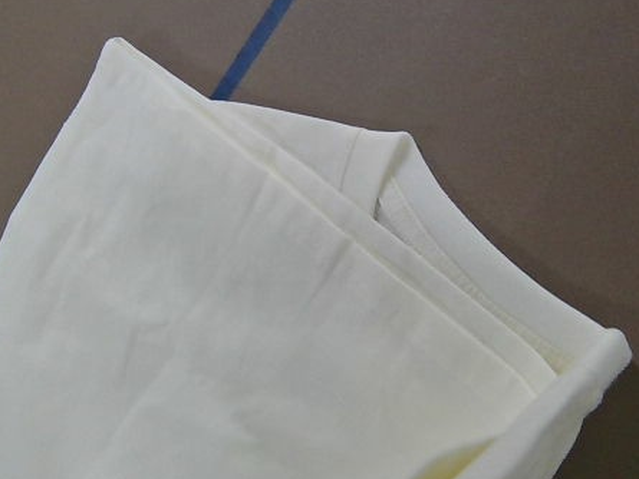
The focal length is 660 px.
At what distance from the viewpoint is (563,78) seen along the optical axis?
0.279 metres

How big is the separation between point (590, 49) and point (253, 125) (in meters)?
0.156

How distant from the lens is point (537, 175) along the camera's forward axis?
0.280 m

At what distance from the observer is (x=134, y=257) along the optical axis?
35.5 cm

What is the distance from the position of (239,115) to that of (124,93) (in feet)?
0.235

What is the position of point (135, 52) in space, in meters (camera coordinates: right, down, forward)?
(-0.097, -0.099, 0.359)

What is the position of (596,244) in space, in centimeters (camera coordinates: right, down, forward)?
(11.3, 0.2, 26.8)

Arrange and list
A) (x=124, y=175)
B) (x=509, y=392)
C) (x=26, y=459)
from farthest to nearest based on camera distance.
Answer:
(x=26, y=459), (x=124, y=175), (x=509, y=392)

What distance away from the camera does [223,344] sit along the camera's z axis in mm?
330

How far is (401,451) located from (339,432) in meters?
0.030

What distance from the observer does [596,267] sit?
26.8 cm

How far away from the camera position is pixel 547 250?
0.276 metres

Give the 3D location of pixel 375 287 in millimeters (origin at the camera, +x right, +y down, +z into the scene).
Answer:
(25, 22, 300)

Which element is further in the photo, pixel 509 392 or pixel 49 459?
pixel 49 459

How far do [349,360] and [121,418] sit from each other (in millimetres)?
137

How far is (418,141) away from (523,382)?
0.115 m

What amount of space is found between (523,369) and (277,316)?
0.381 feet

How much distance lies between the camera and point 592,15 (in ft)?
0.906

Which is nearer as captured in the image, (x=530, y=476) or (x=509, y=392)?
(x=530, y=476)

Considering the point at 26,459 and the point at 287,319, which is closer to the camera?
the point at 287,319

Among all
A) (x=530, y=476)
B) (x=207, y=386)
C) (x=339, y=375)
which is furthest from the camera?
(x=207, y=386)

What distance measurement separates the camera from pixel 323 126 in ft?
1.039

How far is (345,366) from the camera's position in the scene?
30.4 cm
